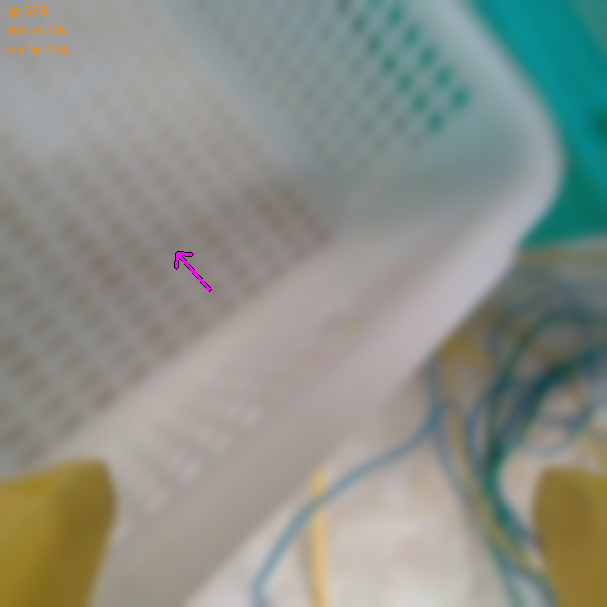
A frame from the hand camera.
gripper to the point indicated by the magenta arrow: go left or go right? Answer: left
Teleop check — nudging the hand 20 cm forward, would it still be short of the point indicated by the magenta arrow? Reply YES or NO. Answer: NO
